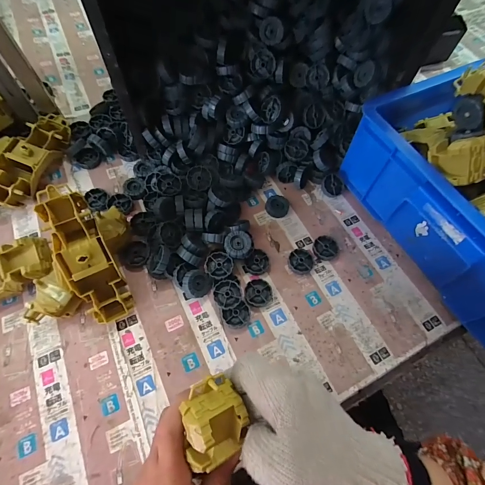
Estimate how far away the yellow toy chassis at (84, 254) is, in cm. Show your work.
Edge pixels: (53, 186), (105, 323)
Real size: about 18.4 cm
Size in pixels = sqrt((105 - 53)^2 + (323 - 186)^2) = 147 px
Focal length: about 290 px
Distance from the camera = focal length * real size / size in pixels = 290 * 18.4 / 147 = 36.3 cm
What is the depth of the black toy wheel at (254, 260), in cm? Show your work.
Edge pixels: (242, 265), (269, 265)
Real size: about 4.1 cm
Size in pixels = 269 - 242 = 27 px
Distance from the camera = focal length * real size / size in pixels = 290 * 4.1 / 27 = 44.0 cm
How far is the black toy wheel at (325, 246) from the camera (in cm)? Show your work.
Edge pixels: (312, 248), (339, 248)
Real size: about 4.1 cm
Size in pixels = 339 - 312 = 27 px
Distance from the camera = focal length * real size / size in pixels = 290 * 4.1 / 27 = 44.0 cm
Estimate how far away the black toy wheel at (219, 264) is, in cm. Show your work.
Edge pixels: (204, 265), (234, 265)
Real size: about 4.4 cm
Size in pixels = 234 - 204 = 30 px
Distance from the camera = focal length * real size / size in pixels = 290 * 4.4 / 30 = 42.5 cm
